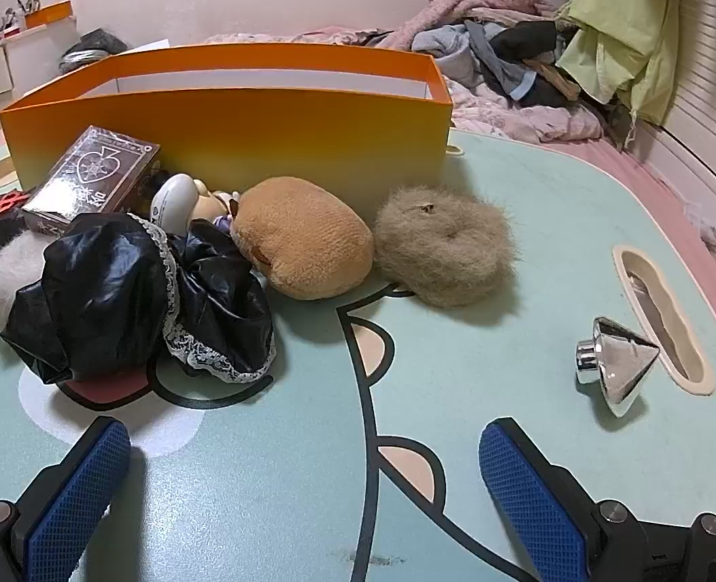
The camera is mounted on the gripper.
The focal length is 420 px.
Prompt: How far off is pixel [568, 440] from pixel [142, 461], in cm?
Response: around 13.3 cm

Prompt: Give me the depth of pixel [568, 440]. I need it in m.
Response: around 0.120 m

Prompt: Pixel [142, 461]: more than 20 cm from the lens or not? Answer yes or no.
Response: no

